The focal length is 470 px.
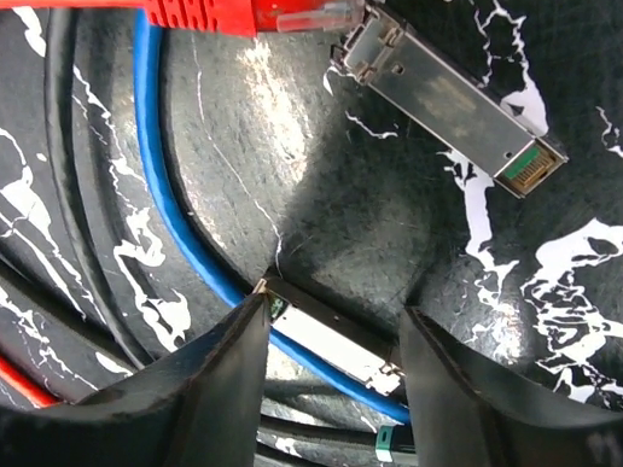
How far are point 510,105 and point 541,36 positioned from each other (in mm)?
15

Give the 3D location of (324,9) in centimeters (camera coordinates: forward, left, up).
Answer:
(9.6, -0.3, 4.5)

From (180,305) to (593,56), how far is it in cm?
14.7

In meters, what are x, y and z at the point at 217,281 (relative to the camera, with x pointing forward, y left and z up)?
(0.154, 0.030, -0.016)

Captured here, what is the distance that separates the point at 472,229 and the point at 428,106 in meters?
0.040

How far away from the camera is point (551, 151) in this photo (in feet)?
0.343

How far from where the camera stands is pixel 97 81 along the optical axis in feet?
0.431

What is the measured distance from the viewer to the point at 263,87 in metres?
0.120

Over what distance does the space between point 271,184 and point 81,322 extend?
11.3 cm

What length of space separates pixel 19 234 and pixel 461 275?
15.5cm

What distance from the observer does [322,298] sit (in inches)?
6.07

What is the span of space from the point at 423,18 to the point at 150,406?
9.2 centimetres

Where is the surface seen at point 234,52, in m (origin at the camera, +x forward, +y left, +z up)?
(0.117, 0.018, 0.044)

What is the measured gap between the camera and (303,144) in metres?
0.126

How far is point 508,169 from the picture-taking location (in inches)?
4.22

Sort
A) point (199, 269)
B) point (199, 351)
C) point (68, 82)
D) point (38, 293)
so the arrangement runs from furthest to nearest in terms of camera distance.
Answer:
point (38, 293) → point (199, 269) → point (68, 82) → point (199, 351)

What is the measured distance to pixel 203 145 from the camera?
0.134 m

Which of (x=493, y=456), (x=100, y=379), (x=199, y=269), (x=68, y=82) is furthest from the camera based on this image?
(x=100, y=379)

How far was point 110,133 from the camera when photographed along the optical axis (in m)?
0.140

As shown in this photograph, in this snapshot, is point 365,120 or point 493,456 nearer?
point 493,456

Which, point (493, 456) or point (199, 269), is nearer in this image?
point (493, 456)

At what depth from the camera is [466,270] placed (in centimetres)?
13.4

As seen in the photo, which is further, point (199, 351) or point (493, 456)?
point (199, 351)
